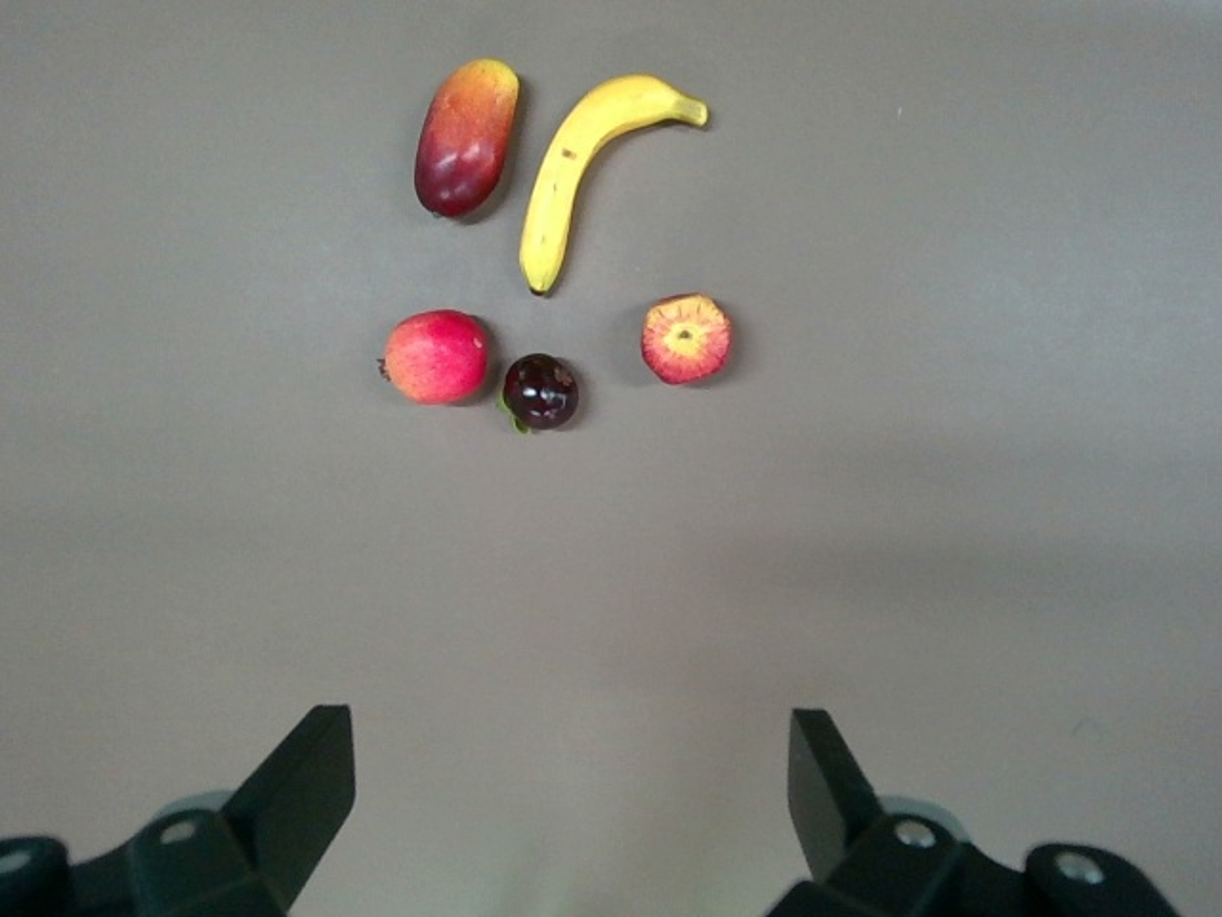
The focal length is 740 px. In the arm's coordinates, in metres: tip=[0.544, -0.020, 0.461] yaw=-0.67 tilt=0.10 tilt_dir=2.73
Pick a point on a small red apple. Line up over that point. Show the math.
Small red apple: pixel (684, 339)
Where the gripper would land: (657, 477)
Error right in the picture ≈ 0.025 m
Error up in the picture ≈ 0.110 m
Picture right, in the arm's axes = (cos(yaw), sin(yaw)) = (cos(-0.67), sin(-0.67)) = (0.784, -0.621)
Picture up, in the arm's axes = (-sin(yaw), cos(yaw)) = (0.621, 0.784)
Move = error right × picture right + error up × picture up = 0.025 × (0.784, -0.621) + 0.110 × (0.621, 0.784) = (0.088, 0.071) m
Target = tip + move = (0.544, -0.020) + (0.088, 0.071) = (0.632, 0.051) m
Length of the move = √(0.088² + 0.071²) = 0.113 m
Lined up to begin with (within 0.02 m)? 0.113 ≥ 0.02, so no
